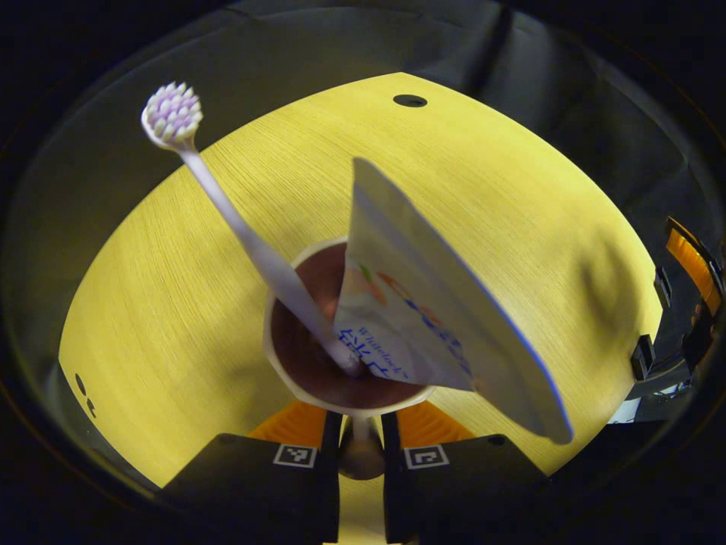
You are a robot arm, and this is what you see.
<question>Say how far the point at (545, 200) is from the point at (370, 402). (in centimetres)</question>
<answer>~32.0 cm</answer>
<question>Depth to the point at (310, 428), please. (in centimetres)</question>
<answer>~7.8 cm</answer>
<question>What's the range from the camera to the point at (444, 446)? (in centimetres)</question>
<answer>~5.9 cm</answer>
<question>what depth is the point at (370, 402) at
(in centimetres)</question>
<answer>~8.3 cm</answer>
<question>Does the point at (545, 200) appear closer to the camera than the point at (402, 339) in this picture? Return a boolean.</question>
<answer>False</answer>
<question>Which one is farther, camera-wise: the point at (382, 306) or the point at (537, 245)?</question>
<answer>The point at (537, 245)</answer>
